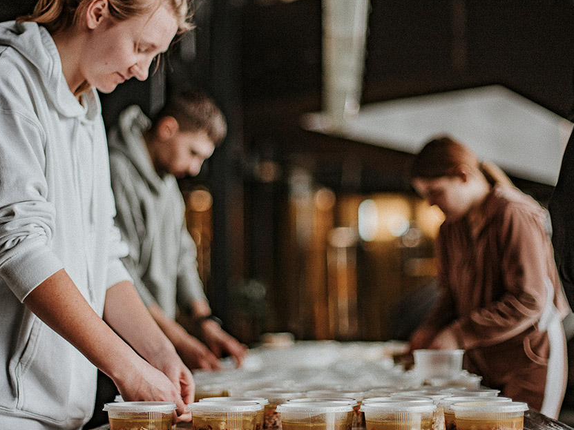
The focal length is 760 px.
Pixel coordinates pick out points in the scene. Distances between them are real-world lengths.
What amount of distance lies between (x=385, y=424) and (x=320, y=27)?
14.6 ft

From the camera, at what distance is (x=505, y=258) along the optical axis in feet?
8.74

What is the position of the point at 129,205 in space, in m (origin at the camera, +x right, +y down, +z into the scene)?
(-0.64, -0.04, 3.10)

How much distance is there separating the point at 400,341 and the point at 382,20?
2.73 m

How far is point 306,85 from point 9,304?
5.67 meters

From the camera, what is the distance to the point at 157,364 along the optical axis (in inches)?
69.4

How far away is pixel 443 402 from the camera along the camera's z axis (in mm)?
1453

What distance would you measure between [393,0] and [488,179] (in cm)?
364

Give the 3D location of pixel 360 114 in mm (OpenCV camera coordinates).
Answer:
(791, -1082, 8160)

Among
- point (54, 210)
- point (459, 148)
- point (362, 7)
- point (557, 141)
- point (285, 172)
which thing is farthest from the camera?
point (285, 172)

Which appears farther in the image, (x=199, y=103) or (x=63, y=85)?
(x=199, y=103)

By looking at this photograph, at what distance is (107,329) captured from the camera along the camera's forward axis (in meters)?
1.43

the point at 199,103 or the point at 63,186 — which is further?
the point at 199,103

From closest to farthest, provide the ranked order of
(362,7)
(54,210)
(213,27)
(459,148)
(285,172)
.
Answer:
(54,210), (459,148), (362,7), (213,27), (285,172)

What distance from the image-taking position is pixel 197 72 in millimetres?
6169

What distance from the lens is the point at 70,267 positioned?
160 centimetres

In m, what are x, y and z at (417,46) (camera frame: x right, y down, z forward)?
(1.09, -1.41, 6.31)

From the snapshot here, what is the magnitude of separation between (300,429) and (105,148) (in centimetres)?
88

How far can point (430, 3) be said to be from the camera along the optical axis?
635cm

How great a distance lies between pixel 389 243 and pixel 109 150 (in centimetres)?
812

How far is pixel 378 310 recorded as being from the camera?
10920 millimetres

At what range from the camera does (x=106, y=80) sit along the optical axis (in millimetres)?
1713
